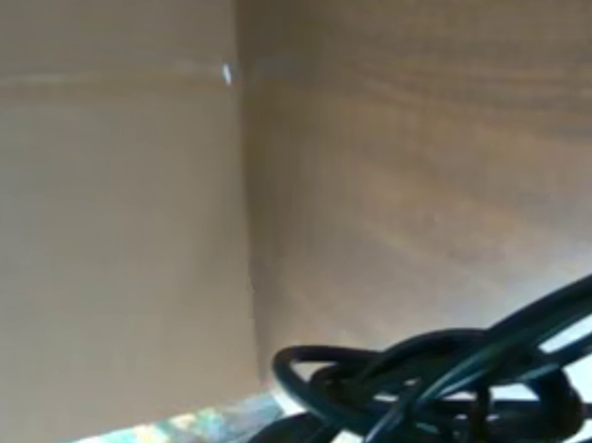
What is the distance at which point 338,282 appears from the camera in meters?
0.623

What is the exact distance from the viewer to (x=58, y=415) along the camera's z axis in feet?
2.737

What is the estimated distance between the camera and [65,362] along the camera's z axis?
82.4cm

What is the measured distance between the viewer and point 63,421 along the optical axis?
2.750 ft

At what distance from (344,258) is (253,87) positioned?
25.4 centimetres

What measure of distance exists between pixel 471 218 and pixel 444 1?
12.8 centimetres

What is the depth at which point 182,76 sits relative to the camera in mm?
797

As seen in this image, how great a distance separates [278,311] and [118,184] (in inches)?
8.70

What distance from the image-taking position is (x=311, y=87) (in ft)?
2.022

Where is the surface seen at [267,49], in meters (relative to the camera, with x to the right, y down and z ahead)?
(-0.026, -0.169, 0.714)

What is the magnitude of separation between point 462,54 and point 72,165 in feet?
1.636

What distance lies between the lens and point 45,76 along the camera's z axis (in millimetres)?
749

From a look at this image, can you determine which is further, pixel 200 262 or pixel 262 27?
pixel 200 262

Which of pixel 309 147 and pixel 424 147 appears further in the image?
pixel 309 147

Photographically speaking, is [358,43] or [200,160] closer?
[358,43]

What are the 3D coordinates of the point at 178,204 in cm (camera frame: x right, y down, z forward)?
(-13.0, -1.9, 82.9)

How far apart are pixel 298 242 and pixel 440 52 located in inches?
12.37

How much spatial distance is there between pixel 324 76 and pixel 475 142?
0.213 m

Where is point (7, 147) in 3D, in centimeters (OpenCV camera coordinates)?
(-28.8, -7.5, 75.2)

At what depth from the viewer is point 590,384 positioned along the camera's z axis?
340 mm

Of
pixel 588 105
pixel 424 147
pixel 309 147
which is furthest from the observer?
pixel 309 147

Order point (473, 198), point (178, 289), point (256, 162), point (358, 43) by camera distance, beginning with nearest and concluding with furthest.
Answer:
point (473, 198) → point (358, 43) → point (256, 162) → point (178, 289)

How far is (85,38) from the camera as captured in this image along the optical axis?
753 mm
